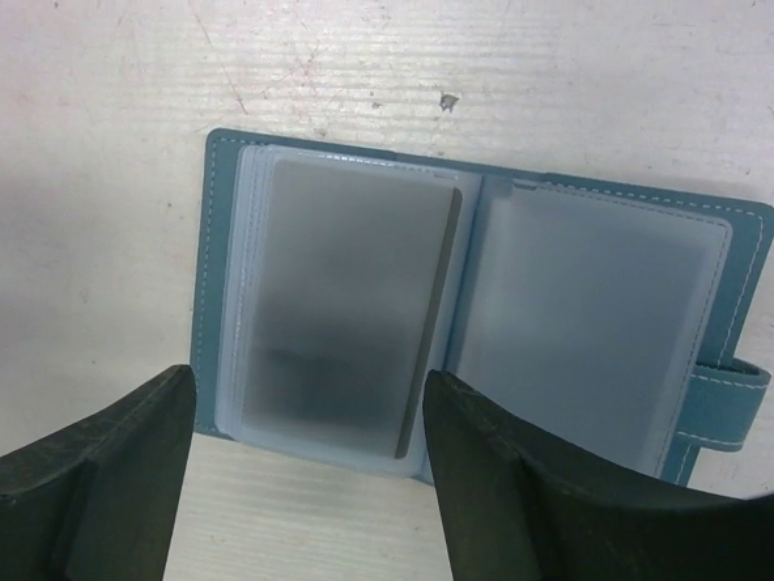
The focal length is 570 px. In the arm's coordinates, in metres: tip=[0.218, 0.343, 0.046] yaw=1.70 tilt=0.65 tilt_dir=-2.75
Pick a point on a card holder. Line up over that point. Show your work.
Card holder: at (605, 309)
Where the gripper would land: (325, 351)
Gap right in the picture ≈ 0.075 m
Gap up in the picture ≈ 0.020 m
Picture right, in the arm's axes = (cos(yaw), sin(yaw)) = (cos(1.70), sin(1.70)) = (-0.129, 0.992)
Picture up, in the arm's axes = (-sin(yaw), cos(yaw)) = (-0.992, -0.129)
Move = gap right × picture right + gap up × picture up = 0.075 × (-0.129, 0.992) + 0.020 × (-0.992, -0.129) = (-0.030, 0.072) m
Goal = tip + move = (0.218, 0.343) + (-0.030, 0.072) = (0.188, 0.415) m
Distance to move = √((-0.030)² + 0.072²) = 0.078 m
Lined up before the move (within 0.02 m)? 0.078 ≥ 0.02, so no
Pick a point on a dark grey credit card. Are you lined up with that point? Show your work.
Dark grey credit card: at (344, 301)
Where the gripper would land: (325, 351)
Gap right in the picture ≈ 0.006 m
Gap up in the picture ≈ 0.015 m
Picture right, in the arm's axes = (cos(yaw), sin(yaw)) = (cos(1.70), sin(1.70)) = (-0.129, 0.992)
Picture up, in the arm's axes = (-sin(yaw), cos(yaw)) = (-0.992, -0.129)
Move = gap right × picture right + gap up × picture up = 0.006 × (-0.129, 0.992) + 0.015 × (-0.992, -0.129) = (-0.016, 0.004) m
Goal = tip + move = (0.218, 0.343) + (-0.016, 0.004) = (0.202, 0.347) m
Distance to move = √((-0.016)² + 0.004²) = 0.016 m
Lined up (within 0.02 m)? 0.016 < 0.02, so yes
